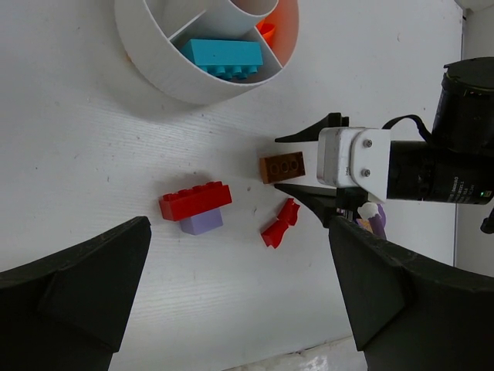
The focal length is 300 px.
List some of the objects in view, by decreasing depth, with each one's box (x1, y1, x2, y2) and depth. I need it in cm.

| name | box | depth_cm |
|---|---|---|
| brown toy block | [259, 152, 306, 184] | 36.8 |
| red plastic toy piece | [261, 220, 289, 249] | 36.2 |
| purple toy block | [180, 209, 223, 236] | 29.2 |
| orange plastic piece | [257, 20, 276, 48] | 28.9 |
| red toy block | [159, 182, 232, 222] | 27.9 |
| blue toy block | [181, 39, 263, 80] | 23.5 |
| white divided container | [115, 0, 299, 104] | 21.8 |

